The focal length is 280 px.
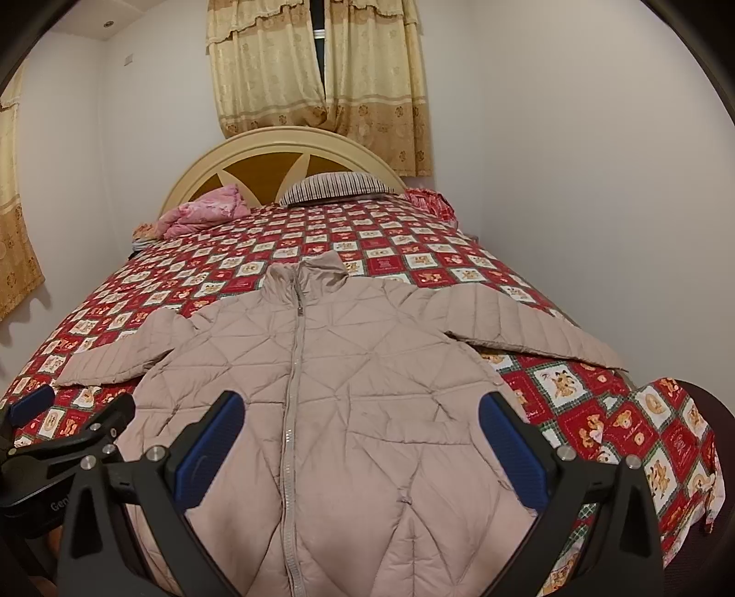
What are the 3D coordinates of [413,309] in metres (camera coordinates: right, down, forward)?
(0.087, -0.006, 0.454)

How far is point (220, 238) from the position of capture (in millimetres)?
1090

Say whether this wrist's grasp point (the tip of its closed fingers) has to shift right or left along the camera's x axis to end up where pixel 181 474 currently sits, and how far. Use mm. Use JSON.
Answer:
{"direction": "left", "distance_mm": 54}

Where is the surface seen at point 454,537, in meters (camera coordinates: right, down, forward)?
(0.074, 0.177, 0.160)

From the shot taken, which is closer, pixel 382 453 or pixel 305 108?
pixel 382 453

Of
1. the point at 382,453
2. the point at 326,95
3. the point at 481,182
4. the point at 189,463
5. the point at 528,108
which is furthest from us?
the point at 481,182

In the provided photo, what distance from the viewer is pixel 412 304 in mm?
468

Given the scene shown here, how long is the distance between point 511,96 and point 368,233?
1379 mm

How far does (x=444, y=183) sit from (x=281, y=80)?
1340 millimetres

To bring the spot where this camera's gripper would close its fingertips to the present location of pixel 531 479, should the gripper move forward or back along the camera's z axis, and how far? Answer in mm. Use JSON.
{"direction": "back", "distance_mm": 65}

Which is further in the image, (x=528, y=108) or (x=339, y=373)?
(x=528, y=108)

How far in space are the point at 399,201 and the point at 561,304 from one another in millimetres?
1067

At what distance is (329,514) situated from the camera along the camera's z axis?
7.28 inches

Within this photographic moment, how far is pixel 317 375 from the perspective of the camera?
13.31 inches

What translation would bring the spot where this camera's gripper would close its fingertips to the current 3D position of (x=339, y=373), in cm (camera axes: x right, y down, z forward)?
(-2.7, 3.8, 20.9)

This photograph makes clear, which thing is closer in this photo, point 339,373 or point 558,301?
point 339,373

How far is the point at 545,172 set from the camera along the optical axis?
113.3 centimetres

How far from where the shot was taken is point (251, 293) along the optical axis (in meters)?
0.556

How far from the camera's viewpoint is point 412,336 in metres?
0.393

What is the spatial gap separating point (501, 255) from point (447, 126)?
98.6cm

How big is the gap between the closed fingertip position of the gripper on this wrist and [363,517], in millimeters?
137

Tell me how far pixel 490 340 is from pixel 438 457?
0.202 meters

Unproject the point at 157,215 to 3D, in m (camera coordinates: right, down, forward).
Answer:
(-1.507, -0.727, 1.605)

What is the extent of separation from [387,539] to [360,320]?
1.077 ft

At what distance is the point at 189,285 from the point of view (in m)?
0.676

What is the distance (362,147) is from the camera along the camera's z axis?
5.182 feet

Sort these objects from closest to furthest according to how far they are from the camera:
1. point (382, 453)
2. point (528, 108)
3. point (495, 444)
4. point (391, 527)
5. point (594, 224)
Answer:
point (495, 444) → point (391, 527) → point (382, 453) → point (594, 224) → point (528, 108)
